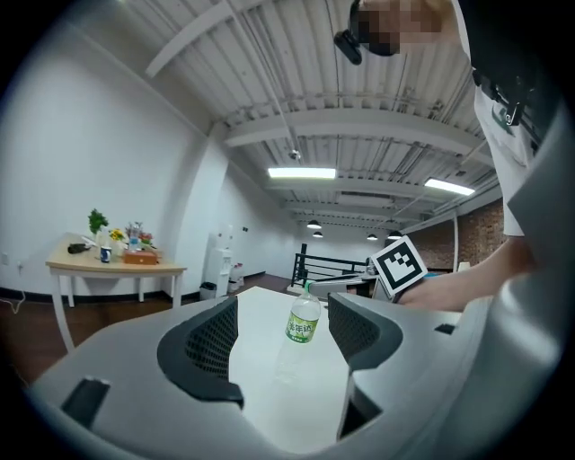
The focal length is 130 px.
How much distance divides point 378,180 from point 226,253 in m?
4.04

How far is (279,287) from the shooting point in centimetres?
371.0

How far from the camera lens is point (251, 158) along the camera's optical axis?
3.20 m

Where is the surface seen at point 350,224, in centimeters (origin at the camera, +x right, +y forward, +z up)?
(274.7, 537.5, 11.4)

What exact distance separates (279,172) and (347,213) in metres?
3.49

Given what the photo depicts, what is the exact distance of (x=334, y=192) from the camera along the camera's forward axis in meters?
4.30

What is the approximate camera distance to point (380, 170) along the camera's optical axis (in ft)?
8.74

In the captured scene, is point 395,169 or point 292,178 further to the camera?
point 292,178

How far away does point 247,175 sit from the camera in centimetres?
331.9

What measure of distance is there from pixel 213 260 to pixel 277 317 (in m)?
2.09

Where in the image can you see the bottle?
(304, 318)

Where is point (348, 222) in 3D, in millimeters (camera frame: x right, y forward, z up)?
(2658, 5449, 192)

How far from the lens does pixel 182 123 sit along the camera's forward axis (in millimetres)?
1463

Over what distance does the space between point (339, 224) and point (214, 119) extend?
5.44 metres

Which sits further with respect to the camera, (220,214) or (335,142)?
(220,214)

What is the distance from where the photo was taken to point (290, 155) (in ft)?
6.71

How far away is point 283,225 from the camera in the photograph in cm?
595.4

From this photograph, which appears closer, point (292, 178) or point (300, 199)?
point (292, 178)
